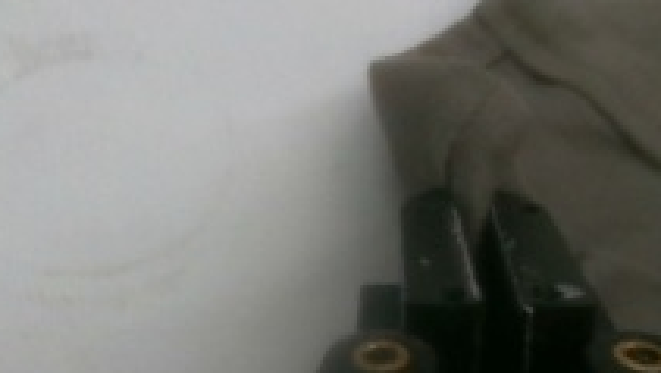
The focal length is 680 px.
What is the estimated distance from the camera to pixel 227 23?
0.502 ft

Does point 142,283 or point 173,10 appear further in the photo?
point 173,10

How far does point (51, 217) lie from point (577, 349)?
0.092 m

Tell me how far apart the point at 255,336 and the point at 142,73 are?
6.2 centimetres

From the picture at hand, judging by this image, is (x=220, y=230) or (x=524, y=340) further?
(x=220, y=230)

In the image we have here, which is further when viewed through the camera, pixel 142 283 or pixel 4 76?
pixel 4 76

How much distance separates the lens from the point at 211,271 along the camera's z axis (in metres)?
0.120

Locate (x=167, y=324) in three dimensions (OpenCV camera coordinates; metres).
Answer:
(-0.027, 0.023, 0.114)

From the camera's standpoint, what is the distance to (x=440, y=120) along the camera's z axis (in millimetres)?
121

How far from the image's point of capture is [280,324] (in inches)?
4.53

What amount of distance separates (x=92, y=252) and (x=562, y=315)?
82 millimetres

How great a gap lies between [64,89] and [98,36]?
0.015 metres

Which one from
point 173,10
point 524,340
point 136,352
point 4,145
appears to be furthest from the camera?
point 173,10

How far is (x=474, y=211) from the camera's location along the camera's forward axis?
106mm

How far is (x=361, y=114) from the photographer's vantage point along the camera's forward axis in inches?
5.47

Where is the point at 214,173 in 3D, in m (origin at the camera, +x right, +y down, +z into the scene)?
(-0.021, -0.002, 0.131)

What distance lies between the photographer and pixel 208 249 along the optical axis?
0.122 m

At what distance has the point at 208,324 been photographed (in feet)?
0.375

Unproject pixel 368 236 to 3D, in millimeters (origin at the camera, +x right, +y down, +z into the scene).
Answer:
(7, 9, 125)

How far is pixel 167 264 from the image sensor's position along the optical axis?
0.120m

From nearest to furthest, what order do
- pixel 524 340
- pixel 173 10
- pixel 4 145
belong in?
pixel 524 340
pixel 4 145
pixel 173 10

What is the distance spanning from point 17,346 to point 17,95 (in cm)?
5.2
